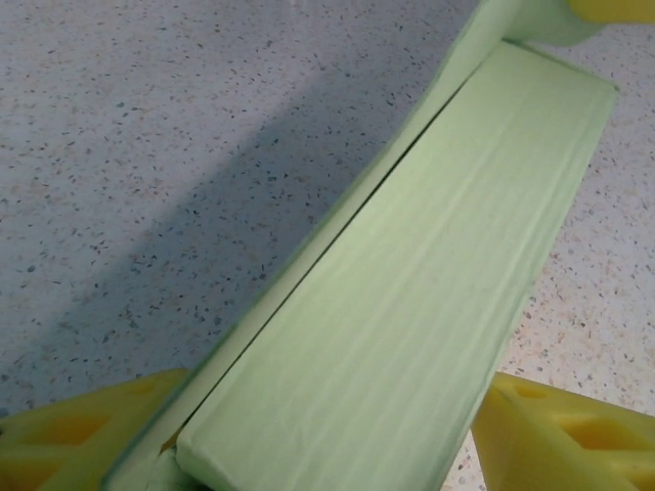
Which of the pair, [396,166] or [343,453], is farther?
[396,166]

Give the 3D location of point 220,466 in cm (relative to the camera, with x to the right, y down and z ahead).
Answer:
(-1.8, 3.7, 6.5)

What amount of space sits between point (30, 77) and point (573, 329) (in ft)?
1.104

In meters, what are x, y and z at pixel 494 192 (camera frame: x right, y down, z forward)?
(0.040, -0.012, 0.095)

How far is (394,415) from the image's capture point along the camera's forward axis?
2.76 inches

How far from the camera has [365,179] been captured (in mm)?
90

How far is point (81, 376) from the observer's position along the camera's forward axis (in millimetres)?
161

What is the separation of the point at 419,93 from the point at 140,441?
258mm

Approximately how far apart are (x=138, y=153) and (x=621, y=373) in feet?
0.875

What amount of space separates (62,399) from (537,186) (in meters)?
0.185

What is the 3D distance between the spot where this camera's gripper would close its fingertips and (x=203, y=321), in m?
0.101

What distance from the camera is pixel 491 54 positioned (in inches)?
4.57

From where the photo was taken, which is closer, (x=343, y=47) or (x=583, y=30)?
(x=583, y=30)

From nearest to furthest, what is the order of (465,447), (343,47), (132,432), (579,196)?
(132,432)
(465,447)
(579,196)
(343,47)

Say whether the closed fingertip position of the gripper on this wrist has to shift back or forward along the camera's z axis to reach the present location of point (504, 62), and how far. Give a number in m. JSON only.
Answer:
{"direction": "forward", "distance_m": 0.022}

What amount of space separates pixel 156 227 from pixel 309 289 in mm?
146

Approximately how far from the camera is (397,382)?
7.3 cm

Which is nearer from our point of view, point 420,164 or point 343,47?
point 420,164

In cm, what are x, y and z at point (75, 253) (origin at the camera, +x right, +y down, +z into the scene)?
(-11.9, 0.4, 18.7)

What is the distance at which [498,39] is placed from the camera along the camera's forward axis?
0.382 ft

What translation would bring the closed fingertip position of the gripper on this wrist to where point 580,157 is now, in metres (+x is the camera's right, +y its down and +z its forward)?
(0.065, -0.057, 0.011)

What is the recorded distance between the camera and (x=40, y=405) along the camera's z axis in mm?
154

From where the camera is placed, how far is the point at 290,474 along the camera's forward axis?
0.210 ft

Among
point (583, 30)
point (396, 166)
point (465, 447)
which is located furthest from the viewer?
point (465, 447)

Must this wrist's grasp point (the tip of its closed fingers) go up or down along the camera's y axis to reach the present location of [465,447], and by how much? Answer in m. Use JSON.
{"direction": "down", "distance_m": 0.048}

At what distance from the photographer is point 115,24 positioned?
27.4 centimetres

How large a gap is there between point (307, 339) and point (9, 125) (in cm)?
24.3
